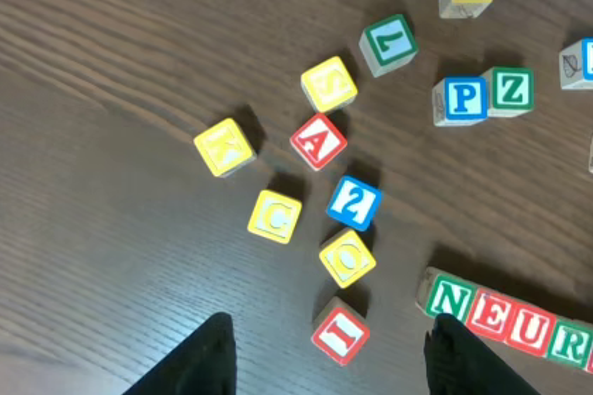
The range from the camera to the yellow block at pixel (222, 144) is 0.309 m.
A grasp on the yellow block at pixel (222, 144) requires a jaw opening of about 0.032 m.
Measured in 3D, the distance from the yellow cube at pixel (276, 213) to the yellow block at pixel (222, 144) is 0.059 m.
